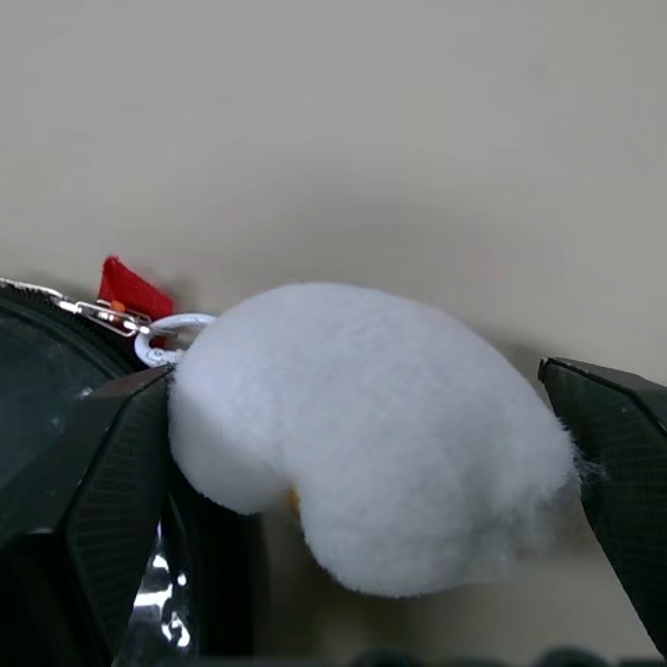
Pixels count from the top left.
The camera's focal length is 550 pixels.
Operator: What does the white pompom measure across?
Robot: ~0.04 m.
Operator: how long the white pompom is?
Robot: ~0.06 m.
